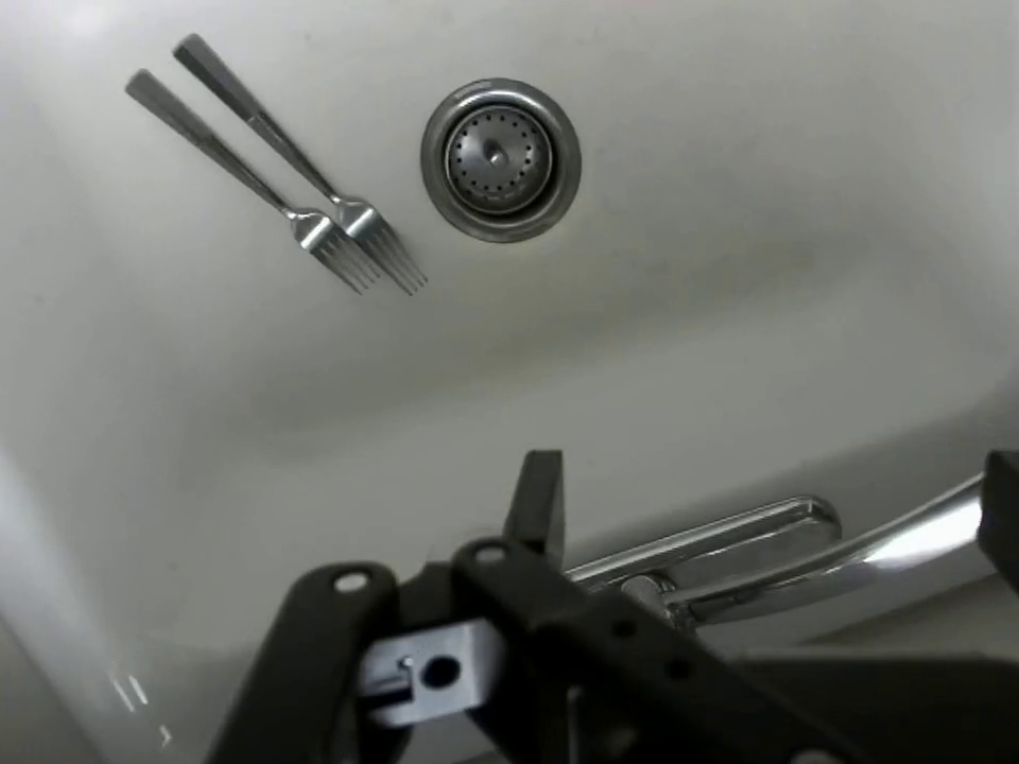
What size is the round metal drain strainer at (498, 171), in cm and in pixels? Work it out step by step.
True span ≈ 7.6 cm
Edges: (498, 105), (498, 214)
Span in pixels = 214 - 105 = 109 px
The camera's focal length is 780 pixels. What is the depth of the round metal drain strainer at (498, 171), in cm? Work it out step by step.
Distance from the camera = focal length · true span / span in pixels = 780 · 7.6 / 109 = 54.4 cm
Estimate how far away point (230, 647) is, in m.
0.456
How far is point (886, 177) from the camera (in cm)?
58.2
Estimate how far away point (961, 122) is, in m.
0.485
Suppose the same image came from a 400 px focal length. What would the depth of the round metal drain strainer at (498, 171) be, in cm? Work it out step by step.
Distance from the camera = focal length · true span / span in pixels = 400 · 7.6 / 109 = 27.9 cm
